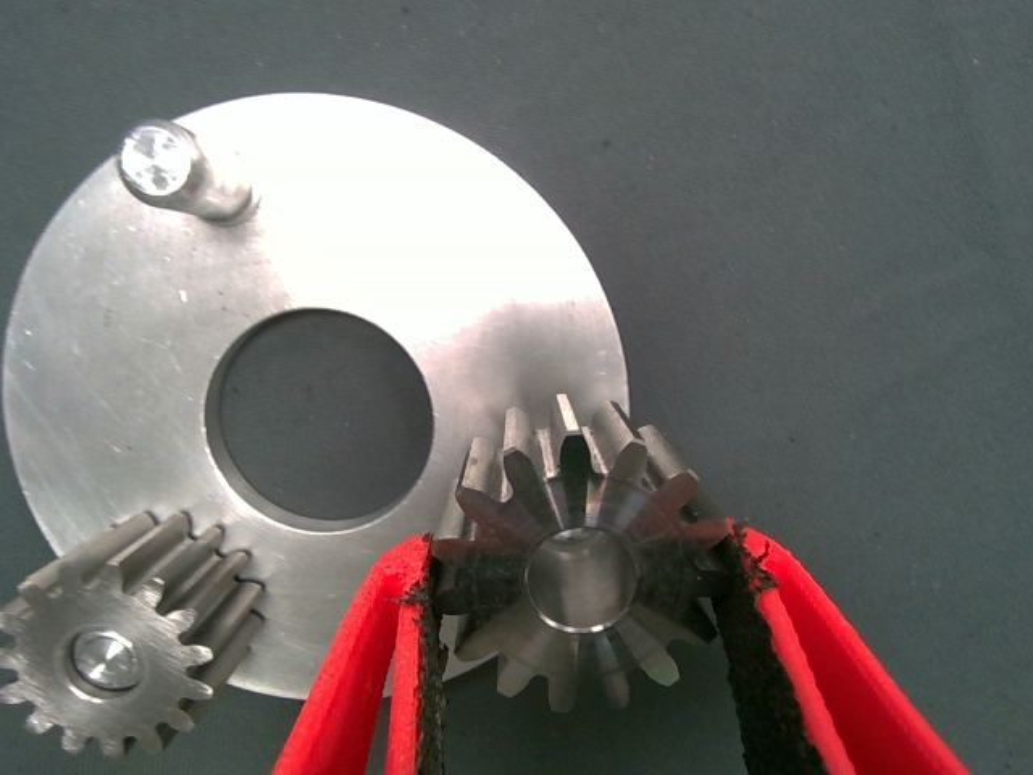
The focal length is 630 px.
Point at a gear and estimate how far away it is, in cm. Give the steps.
Pixel: (568, 559)
Edges: (441, 526), (725, 586)
Apparent size = sqrt((725 - 441)^2 + (586 - 526)^2) = 290 px
Physical size ≈ 4.0 cm
Distance from the camera = focal length * physical size / apparent size = 630 * 4.0 / 290 = 8.7 cm
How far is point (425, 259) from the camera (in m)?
0.135
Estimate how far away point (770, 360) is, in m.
0.146
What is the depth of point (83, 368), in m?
0.136
